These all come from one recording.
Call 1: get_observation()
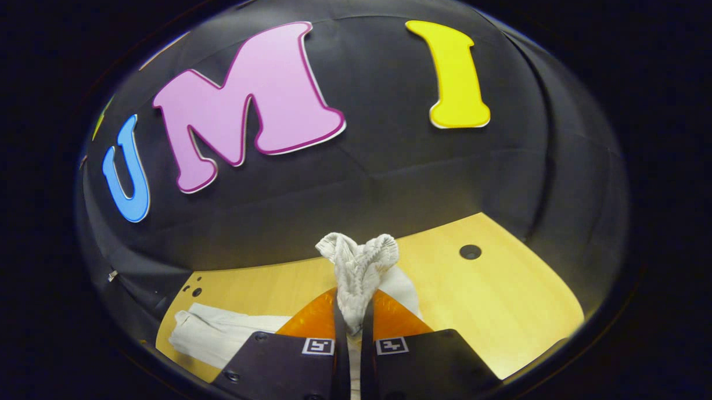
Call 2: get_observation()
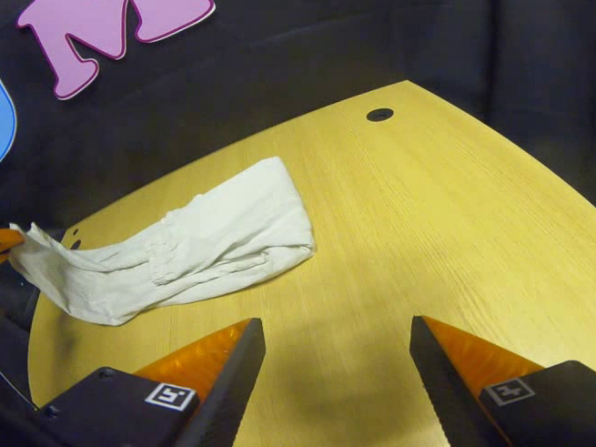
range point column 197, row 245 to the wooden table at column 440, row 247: 32.2 cm
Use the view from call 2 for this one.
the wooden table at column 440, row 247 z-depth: 29.9 cm
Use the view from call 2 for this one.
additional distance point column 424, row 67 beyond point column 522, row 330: 36.0 cm
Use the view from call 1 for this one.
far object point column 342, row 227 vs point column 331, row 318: point column 342, row 227
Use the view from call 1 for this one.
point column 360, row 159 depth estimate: 33.5 cm
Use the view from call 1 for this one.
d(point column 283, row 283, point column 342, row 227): 23.7 cm
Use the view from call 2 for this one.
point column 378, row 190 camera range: 39.7 cm
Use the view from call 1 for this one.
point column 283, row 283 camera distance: 41.6 cm
